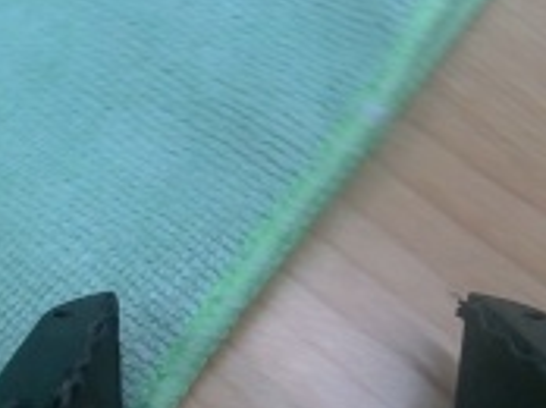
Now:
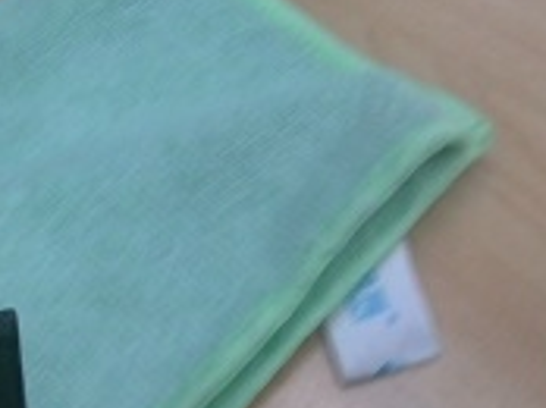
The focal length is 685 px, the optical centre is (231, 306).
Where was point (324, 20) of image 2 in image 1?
out of view
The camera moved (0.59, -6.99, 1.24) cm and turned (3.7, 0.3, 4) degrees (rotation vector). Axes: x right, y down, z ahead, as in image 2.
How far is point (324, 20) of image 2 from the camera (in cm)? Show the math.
In image 1: out of view, so can't triangulate
Depth by eye ≈ 17.8 cm
